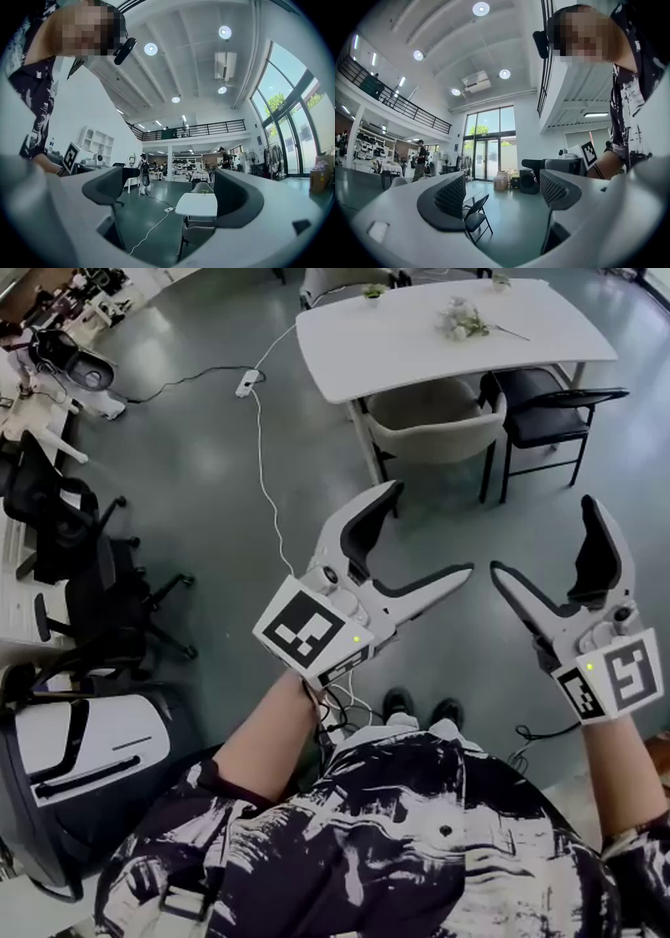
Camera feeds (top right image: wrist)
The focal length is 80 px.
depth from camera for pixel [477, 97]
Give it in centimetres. Roughly 540.8 centimetres
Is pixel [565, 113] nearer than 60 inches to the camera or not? No
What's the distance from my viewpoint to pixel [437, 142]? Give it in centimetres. Roughly 572.0 centimetres
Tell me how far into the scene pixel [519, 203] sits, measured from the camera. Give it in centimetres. Roughly 178.5 centimetres
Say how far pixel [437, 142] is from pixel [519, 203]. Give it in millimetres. Roughly 7444 millimetres
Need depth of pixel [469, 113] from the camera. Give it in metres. Roughly 5.776 metres
